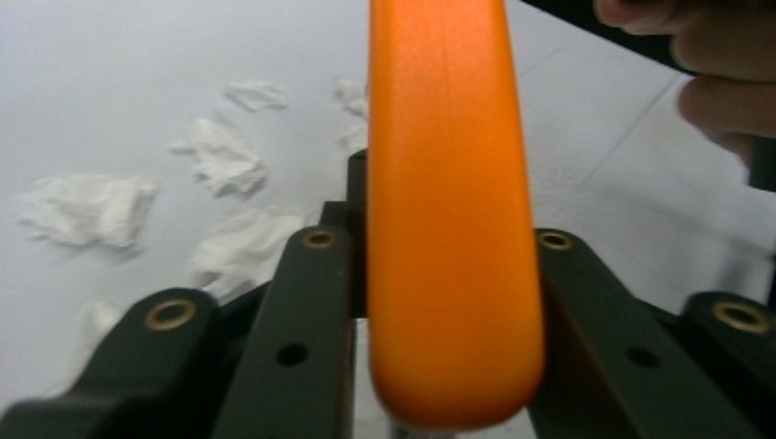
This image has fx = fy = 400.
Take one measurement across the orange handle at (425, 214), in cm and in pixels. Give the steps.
Actual span ~ 2.8 cm
Opposite edges: (368, 218), (529, 208)
Span in the image = sqrt((529 - 368)**2 + (218 - 208)**2) = 161 px
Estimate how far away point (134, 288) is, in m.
0.168
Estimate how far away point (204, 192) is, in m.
0.204
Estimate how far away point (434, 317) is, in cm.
6.2
